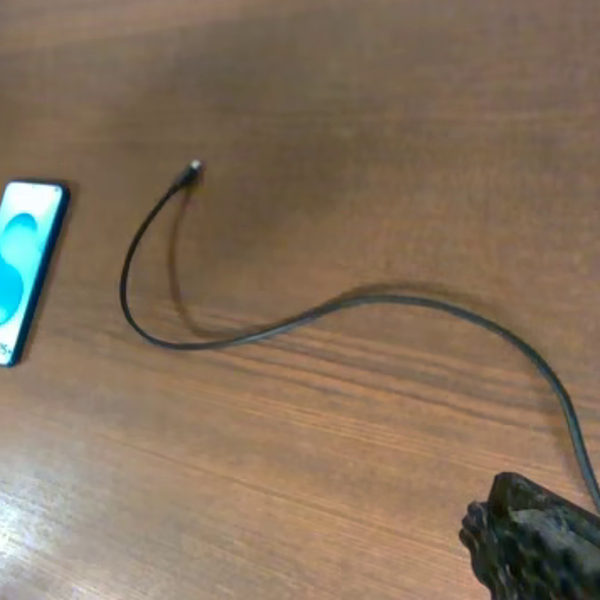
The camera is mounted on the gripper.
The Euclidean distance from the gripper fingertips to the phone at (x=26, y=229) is 42.7 cm.
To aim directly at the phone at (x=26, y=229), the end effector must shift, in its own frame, down.
